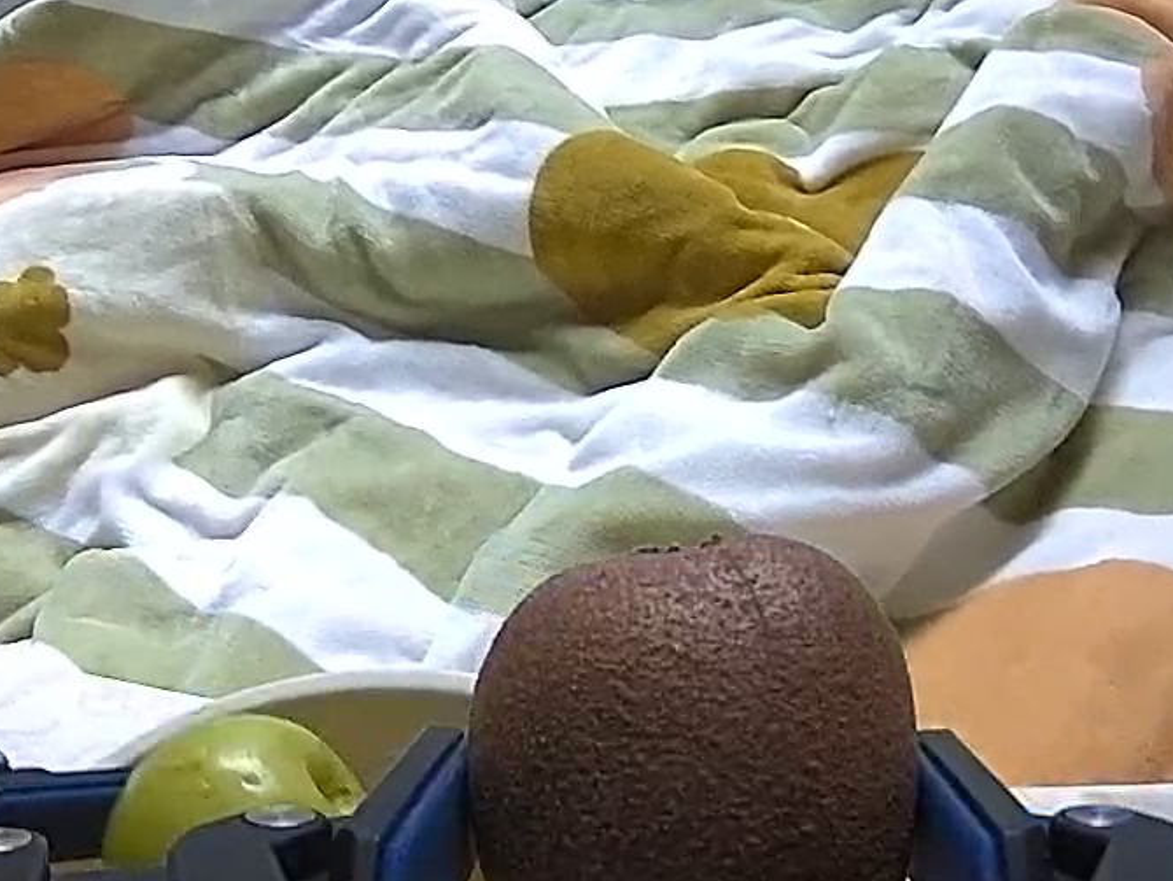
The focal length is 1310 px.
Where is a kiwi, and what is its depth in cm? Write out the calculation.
Position in the image: (685, 725)
Endpoints: (473, 820), (912, 800)
Size in pixels = √((912 − 473)² + (820 − 800)²) = 439 px
Actual size ≈ 4.1 cm
Depth = focal length × actual size / size in pixels = 1310 × 4.1 / 439 = 12.2 cm
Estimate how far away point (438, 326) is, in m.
0.627
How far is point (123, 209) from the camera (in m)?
0.653
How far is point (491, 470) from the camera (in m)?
0.564
